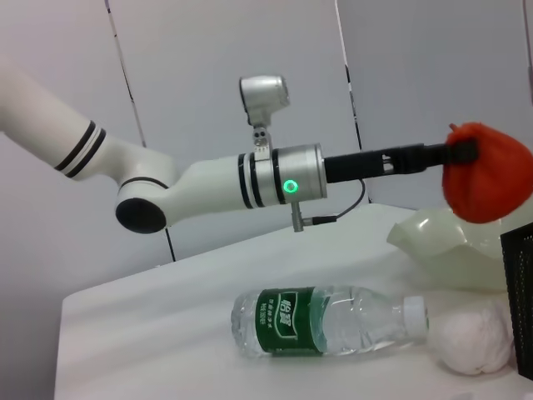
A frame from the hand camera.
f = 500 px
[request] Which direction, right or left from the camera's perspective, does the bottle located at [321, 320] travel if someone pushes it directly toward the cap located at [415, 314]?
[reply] Right.
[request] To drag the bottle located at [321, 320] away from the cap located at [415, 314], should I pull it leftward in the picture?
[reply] Yes.
